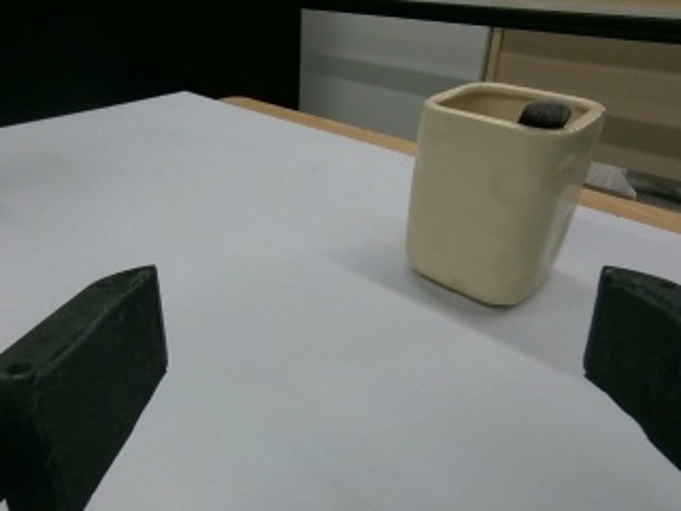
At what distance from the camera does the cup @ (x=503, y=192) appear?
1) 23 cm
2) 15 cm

1

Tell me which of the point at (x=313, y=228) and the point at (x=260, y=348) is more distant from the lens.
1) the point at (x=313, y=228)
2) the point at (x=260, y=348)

1

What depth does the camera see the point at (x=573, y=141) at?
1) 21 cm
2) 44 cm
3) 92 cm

1

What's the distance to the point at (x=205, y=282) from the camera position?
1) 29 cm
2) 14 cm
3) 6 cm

1

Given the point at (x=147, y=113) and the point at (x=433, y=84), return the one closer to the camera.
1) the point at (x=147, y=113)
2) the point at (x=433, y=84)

1

